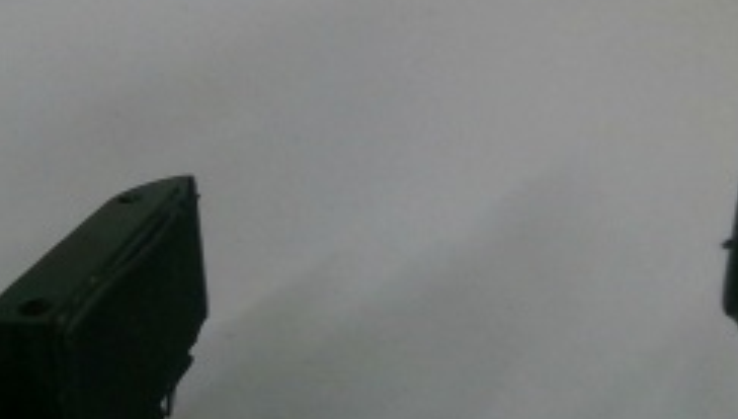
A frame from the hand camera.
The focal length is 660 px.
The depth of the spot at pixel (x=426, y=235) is 14 centimetres.
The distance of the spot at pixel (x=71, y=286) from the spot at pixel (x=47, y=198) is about 8 centimetres.
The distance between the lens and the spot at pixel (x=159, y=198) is 9 centimetres.
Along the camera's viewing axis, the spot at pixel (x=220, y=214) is 14 centimetres out.
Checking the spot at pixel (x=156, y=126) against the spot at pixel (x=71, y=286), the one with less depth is the spot at pixel (x=71, y=286).
